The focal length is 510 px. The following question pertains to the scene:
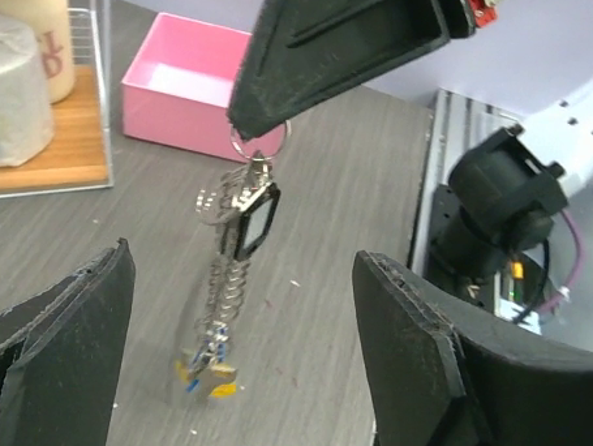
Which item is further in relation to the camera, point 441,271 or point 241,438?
point 441,271

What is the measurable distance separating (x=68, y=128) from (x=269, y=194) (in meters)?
0.397

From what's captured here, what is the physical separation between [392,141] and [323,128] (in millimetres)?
88

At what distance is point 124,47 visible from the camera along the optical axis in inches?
25.20

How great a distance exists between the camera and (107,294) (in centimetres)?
11.7

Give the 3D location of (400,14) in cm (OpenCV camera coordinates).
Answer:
(3.7, -7.3, 18.0)

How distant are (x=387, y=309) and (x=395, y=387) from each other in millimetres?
16

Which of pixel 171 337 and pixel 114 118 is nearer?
pixel 171 337

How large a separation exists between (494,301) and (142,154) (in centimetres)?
38.1

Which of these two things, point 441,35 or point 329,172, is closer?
point 441,35

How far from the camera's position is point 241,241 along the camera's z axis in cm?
20.1

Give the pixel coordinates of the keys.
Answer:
(211, 371)

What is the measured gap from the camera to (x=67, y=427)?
92mm

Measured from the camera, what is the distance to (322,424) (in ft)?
1.300

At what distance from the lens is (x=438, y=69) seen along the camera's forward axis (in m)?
0.730

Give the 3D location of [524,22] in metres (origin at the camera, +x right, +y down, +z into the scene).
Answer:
(0.291, -0.256, 0.662)

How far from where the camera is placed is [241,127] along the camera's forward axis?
0.590 feet

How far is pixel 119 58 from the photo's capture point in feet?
2.045
